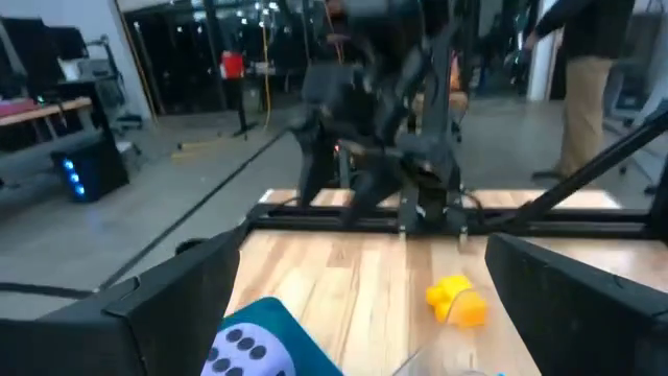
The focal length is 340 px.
From where the camera sits, does the surface at 537,130 lie nearer than the surface at 591,179?
No.
Measure how much further back the surface at 219,159 is relative to the surface at 539,316.
Approx. 3.77 m.
Tell me the distance from the camera to the surface at 120,145.
Approx. 3.86 m.
What is the depth value of the surface at 41,201?
Approx. 3.31 m.
Where along the depth axis is the surface at 164,194, counting from the camera?
Approx. 3.14 m.
